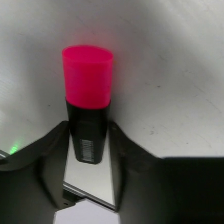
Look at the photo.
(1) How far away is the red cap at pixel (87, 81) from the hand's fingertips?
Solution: 53 millimetres
